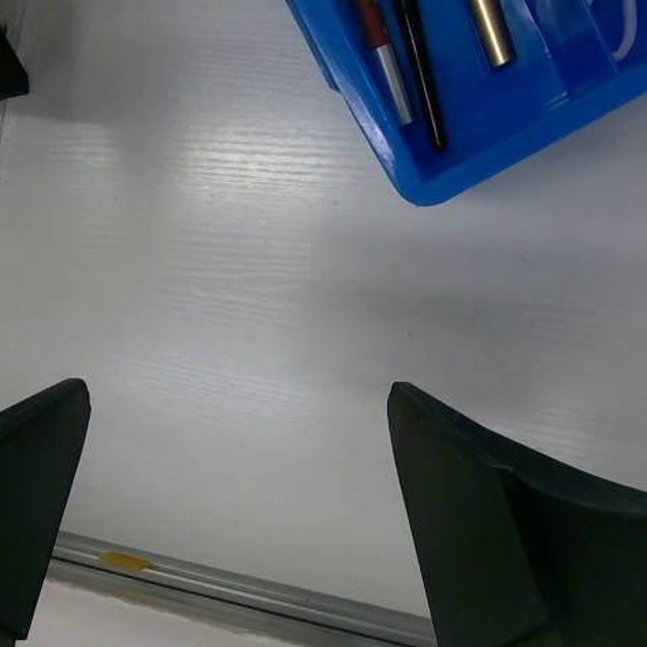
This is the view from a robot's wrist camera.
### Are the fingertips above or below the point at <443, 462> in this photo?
In the photo, the fingertips are above the point at <443, 462>.

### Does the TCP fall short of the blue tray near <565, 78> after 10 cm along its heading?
yes

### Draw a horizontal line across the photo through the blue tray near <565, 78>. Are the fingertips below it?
Yes.

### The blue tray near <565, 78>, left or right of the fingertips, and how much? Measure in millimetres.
Just about 150 mm right.

